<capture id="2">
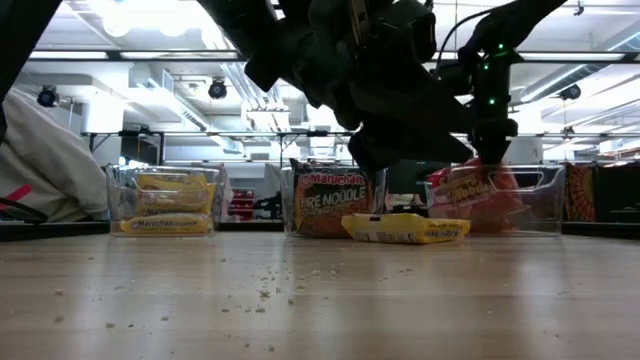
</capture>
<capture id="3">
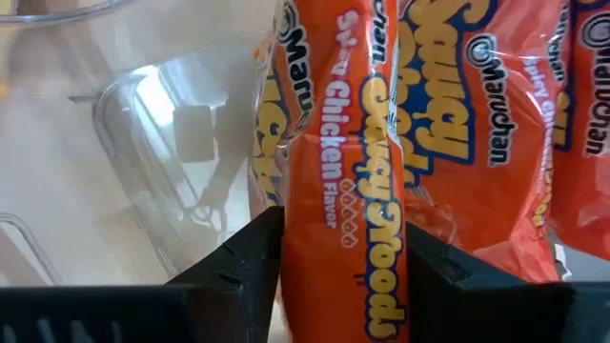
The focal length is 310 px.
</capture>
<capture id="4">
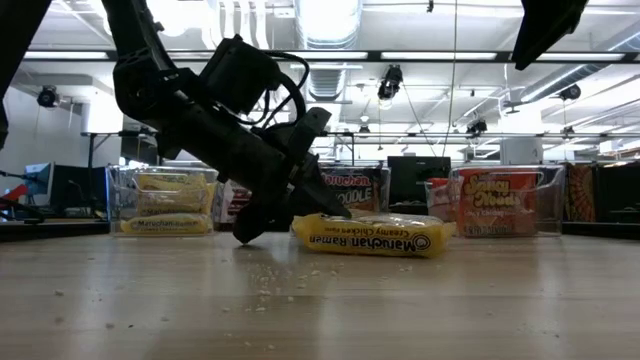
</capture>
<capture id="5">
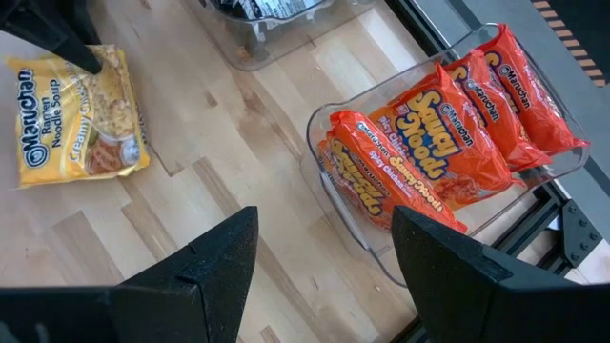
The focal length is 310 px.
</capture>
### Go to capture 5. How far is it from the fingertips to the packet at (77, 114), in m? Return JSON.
{"answer_m": 0.303}

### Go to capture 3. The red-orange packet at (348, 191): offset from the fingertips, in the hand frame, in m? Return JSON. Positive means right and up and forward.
{"right_m": 0.000, "up_m": 0.026, "forward_m": -0.031}

